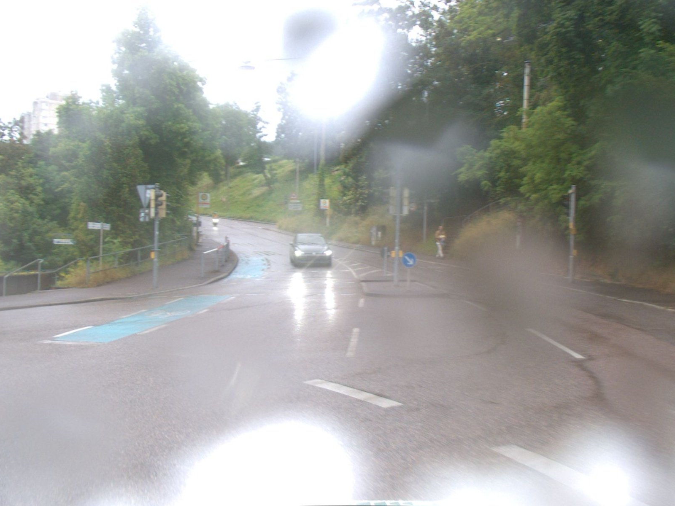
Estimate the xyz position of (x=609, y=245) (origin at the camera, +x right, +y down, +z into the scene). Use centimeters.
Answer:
(1041, -27, 2580)

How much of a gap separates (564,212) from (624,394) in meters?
21.2

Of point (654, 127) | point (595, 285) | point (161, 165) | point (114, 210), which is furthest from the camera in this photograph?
point (161, 165)

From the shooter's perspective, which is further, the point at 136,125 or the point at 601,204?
the point at 136,125

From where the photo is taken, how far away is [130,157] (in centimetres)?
2716

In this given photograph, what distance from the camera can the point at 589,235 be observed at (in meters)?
26.3

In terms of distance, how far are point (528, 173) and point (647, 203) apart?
16.7 feet

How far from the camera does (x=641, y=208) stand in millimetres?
23323

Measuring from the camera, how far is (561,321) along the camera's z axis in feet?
43.3

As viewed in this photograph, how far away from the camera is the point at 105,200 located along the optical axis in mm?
27363

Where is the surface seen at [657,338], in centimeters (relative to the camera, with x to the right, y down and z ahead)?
(530, 135, 1118)

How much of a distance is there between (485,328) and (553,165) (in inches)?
598

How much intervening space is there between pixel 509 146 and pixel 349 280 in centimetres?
1180

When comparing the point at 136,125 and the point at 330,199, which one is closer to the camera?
the point at 136,125

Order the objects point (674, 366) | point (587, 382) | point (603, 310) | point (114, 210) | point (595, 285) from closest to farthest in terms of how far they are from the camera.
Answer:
1. point (587, 382)
2. point (674, 366)
3. point (603, 310)
4. point (595, 285)
5. point (114, 210)

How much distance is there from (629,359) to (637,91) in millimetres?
13818

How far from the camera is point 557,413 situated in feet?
20.9

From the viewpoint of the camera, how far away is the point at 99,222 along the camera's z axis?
24.7 meters

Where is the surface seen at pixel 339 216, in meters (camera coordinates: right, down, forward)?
(0.17, -3.38, 65.24)

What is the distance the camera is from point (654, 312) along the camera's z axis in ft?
50.1

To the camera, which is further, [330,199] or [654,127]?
[330,199]

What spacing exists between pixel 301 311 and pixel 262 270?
13.4 m

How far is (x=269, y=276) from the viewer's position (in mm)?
25420
